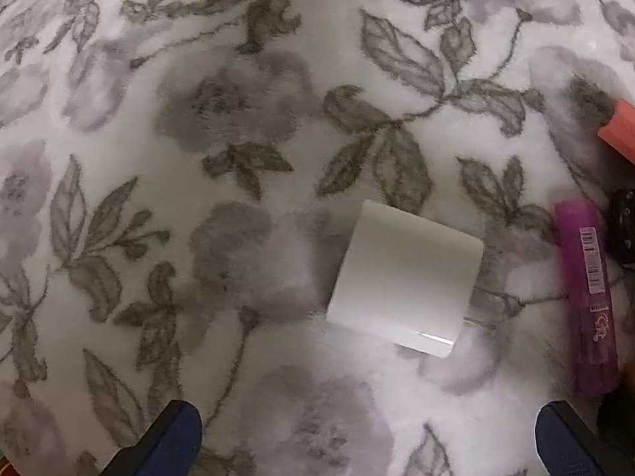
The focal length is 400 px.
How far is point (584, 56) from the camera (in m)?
0.159
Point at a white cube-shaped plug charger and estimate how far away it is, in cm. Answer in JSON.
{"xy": [405, 280], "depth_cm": 12.3}
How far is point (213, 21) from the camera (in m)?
0.155
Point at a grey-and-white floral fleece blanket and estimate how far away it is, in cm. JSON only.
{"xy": [251, 115], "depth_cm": 15.2}
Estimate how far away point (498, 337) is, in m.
0.148
